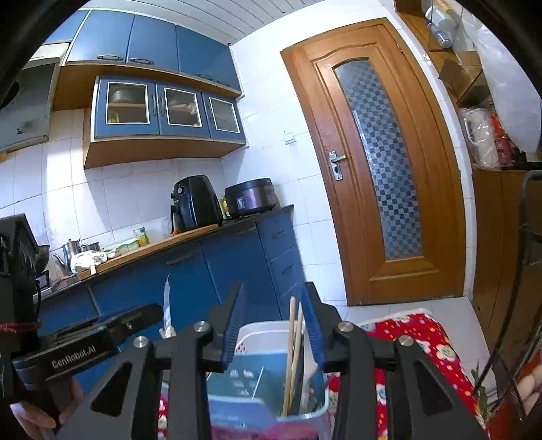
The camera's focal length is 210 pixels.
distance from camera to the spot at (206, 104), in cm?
112.8 cm
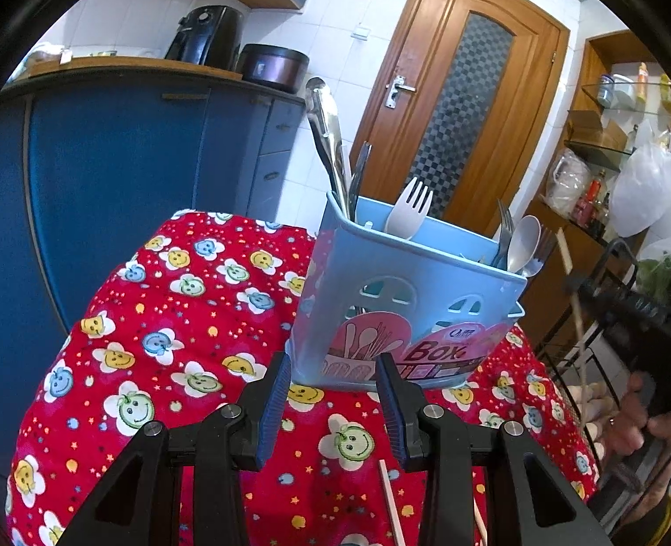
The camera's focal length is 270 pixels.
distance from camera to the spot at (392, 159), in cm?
121.9 cm
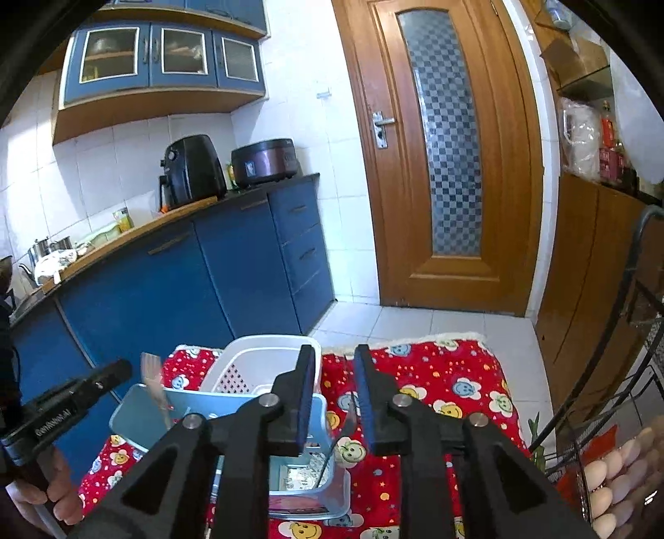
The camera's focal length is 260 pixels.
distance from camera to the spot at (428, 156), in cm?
97.8 cm
